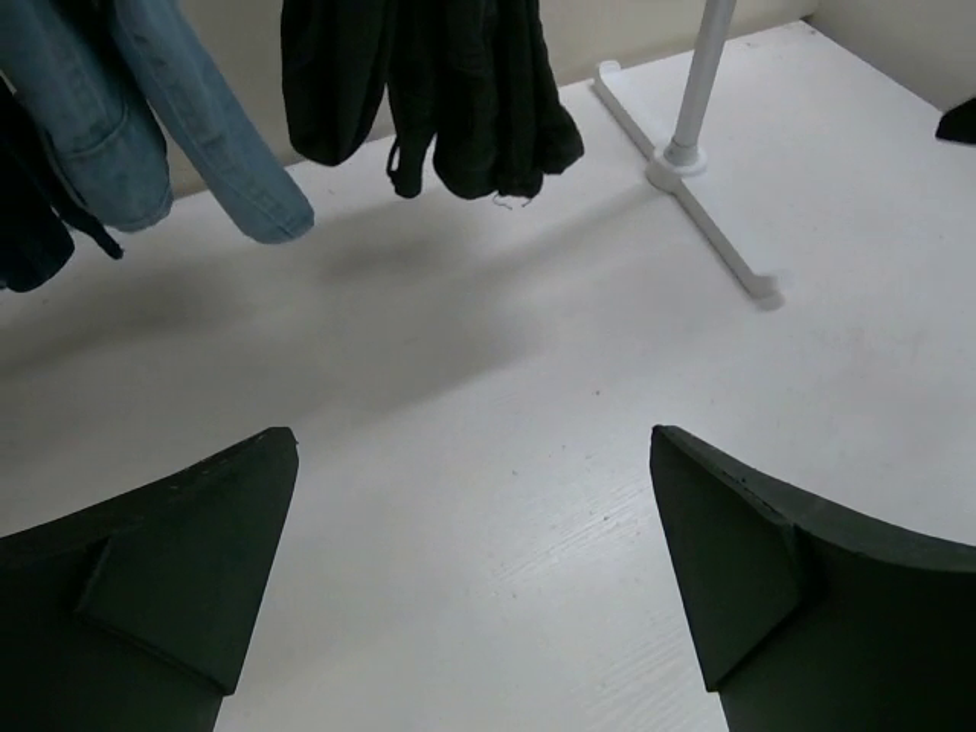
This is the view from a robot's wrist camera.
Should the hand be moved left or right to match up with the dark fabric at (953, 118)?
right
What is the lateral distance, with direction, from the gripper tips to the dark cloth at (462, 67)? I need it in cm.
1.0 left
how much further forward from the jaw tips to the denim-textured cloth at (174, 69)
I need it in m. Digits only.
0.178
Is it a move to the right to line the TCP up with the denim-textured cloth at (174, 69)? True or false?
False
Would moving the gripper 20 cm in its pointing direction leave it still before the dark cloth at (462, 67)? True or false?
True
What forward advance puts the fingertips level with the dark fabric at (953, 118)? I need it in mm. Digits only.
176
